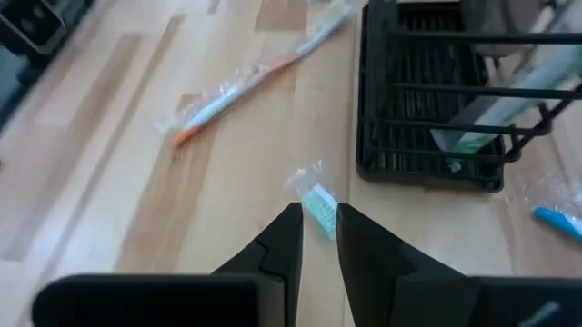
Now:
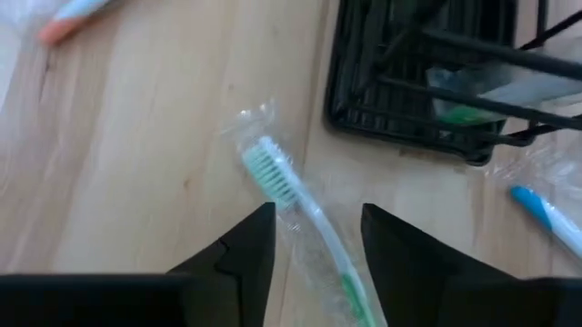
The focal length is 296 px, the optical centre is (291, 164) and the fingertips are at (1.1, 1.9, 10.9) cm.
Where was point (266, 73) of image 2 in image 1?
[314, 144]
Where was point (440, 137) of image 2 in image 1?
[454, 170]
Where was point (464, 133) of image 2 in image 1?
[471, 161]
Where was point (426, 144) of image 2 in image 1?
[442, 177]
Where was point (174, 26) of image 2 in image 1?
[251, 125]
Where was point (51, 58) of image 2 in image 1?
[176, 153]
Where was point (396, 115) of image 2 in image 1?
[411, 151]
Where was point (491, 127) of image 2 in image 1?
[491, 151]
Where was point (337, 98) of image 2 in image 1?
[365, 150]
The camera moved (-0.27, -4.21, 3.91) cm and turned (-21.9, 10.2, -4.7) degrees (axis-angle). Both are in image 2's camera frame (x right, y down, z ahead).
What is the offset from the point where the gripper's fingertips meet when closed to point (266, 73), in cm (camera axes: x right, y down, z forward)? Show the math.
Match in image 1: (314, 144)
Lens distortion: small
Without the rotation = (314, 144) rotated by (21.9, -10.2, 4.7) degrees = (267, 21)
Disparity in y = 21 − 73 = -52 px
Pixels from centre = 21 − 164 = -143 px
Depth = (focal length × move down − pixels from centre × move ahead) / disparity = (296 × (-4.21) − (-143) × 3.91) / (-52) = (-1246.16 − (-559.13)) / (-52) = -687.03 / (-52) = 13.2 cm
Right of the camera = (x − centre x) × depth / focal length = (266 − 291) × 13.2 / 296 = -1.1 cm
Down from the camera = (y − centre y) × depth / focal length = (73 − 164) × 13.2 / 296 = -4.1 cm
Offset = (right, down, depth) − fingertips = (-1.1, -4.1, 13.2) − (1.1, 1.9, 10.9) = (-2.2, -6.0, 2.3) cm
Between the fingers? no
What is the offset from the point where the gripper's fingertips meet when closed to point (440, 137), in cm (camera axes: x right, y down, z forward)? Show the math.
Match in image 1: (454, 170)
Lens distortion: small
Without the rotation = (454, 170) rotated by (21.9, -10.2, 4.7) degrees = (401, 67)
Disparity in y = 67 − 137 = -70 px
Pixels from centre = 67 − 164 = -97 px
Depth = (focal length × move down − pixels from centre × move ahead) / disparity = (296 × (-4.21) − (-97) × 3.91) / (-70) = (-1246.16 − (-379.27)) / (-70) = -866.89 / (-70) = 12.4 cm
Right of the camera = (x − centre x) × depth / focal length = (440 − 291) × 12.4 / 296 = 6.2 cm
Down from the camera = (y − centre y) × depth / focal length = (137 − 164) × 12.4 / 296 = -1.1 cm
Offset = (right, down, depth) − fingertips = (6.2, -1.1, 12.4) − (1.1, 1.9, 10.9) = (5.1, -3.0, 1.5) cm
Between the fingers? no
